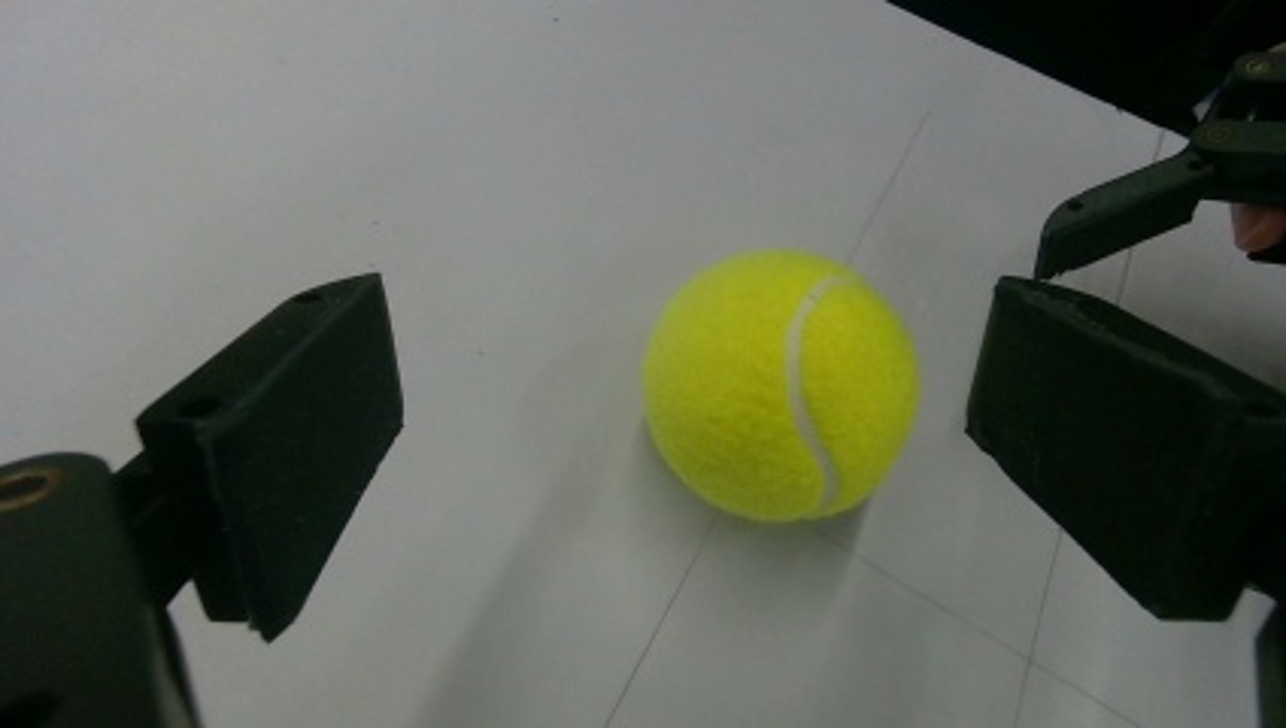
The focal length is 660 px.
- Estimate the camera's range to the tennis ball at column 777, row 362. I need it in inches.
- 5.3 in.
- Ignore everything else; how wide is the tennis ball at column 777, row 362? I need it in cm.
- 6.1 cm.
